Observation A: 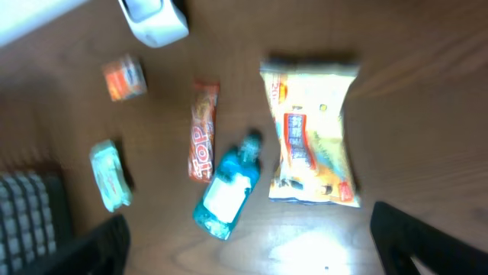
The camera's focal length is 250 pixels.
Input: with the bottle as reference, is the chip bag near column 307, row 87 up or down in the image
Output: up
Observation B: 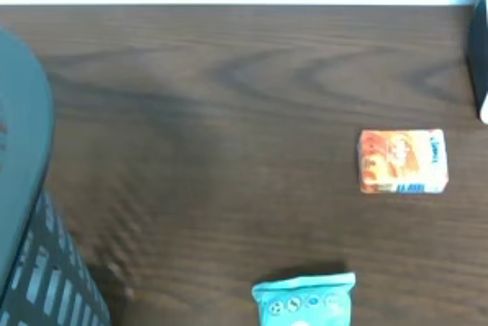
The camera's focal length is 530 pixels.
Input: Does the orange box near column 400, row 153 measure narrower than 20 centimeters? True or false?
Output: true
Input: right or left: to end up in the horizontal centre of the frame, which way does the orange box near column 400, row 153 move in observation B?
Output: left
